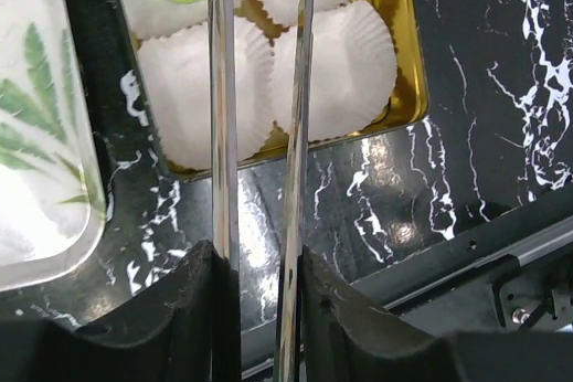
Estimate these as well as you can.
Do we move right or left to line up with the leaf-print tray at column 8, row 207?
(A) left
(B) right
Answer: (A)
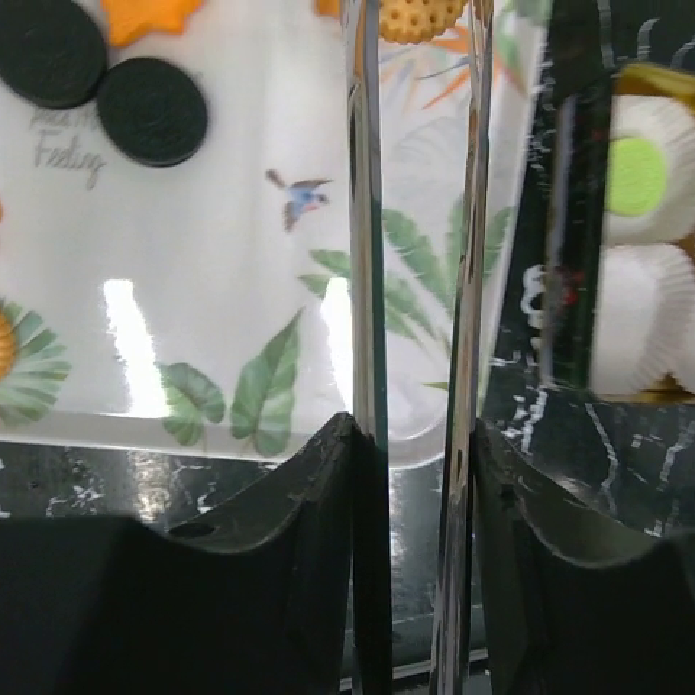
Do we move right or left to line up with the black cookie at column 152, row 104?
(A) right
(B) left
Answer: (B)
